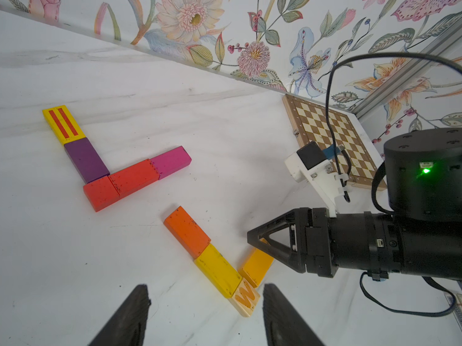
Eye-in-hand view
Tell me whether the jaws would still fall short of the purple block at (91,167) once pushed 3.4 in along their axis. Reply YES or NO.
YES

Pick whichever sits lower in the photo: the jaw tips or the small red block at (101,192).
The jaw tips

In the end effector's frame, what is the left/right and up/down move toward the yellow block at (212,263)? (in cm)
0.7 cm right / 11.4 cm down

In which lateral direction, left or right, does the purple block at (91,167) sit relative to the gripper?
Left

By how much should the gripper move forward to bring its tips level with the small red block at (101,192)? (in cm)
15.1 cm

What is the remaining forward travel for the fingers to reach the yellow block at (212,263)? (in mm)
123 mm

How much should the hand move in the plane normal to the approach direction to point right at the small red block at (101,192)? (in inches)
4.9 in left / 1.4 in down

